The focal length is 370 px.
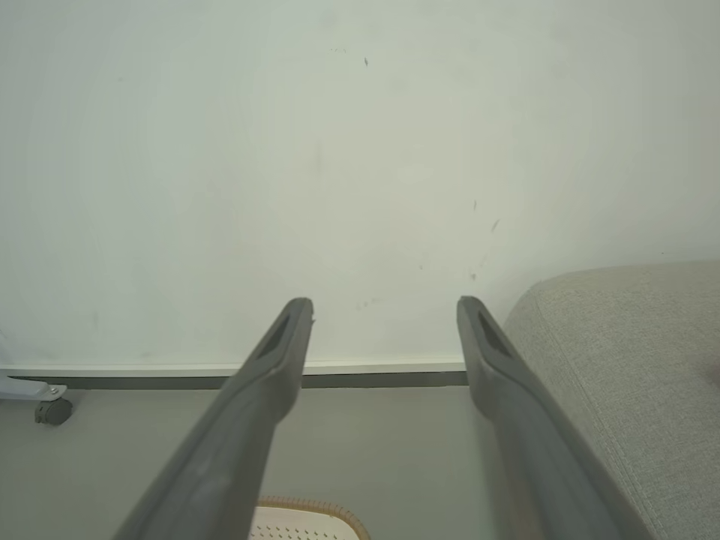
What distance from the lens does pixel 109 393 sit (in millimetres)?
851

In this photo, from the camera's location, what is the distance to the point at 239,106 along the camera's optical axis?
21.52 inches

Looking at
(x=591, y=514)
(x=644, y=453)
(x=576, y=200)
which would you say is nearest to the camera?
(x=591, y=514)

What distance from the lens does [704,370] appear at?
248 mm

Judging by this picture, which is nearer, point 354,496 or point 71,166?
point 354,496

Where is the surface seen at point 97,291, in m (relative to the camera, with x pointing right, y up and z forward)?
(-0.504, -0.042, 0.739)

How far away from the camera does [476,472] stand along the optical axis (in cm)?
54.4

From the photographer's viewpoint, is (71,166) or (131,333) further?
(131,333)

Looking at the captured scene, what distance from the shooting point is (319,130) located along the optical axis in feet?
1.78

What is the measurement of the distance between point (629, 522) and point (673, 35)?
0.60 meters

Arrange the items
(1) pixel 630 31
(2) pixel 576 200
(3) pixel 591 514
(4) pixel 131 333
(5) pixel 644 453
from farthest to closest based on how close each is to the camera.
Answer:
(4) pixel 131 333 → (2) pixel 576 200 → (1) pixel 630 31 → (5) pixel 644 453 → (3) pixel 591 514

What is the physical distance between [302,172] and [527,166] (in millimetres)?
332

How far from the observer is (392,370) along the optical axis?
0.69 m

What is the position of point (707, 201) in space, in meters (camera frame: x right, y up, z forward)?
(0.516, 0.106, 0.481)

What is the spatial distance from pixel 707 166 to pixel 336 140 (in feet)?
1.75

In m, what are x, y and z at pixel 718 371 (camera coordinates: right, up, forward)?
(0.281, -0.078, 0.242)

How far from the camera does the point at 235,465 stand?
6.3 cm

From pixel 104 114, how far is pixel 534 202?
0.66 meters

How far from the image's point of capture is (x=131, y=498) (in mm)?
586

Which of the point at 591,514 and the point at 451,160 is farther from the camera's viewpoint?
the point at 451,160

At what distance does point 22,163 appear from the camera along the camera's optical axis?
0.64 metres

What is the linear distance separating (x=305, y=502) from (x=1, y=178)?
73.8 centimetres

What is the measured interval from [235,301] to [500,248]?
19.05 inches
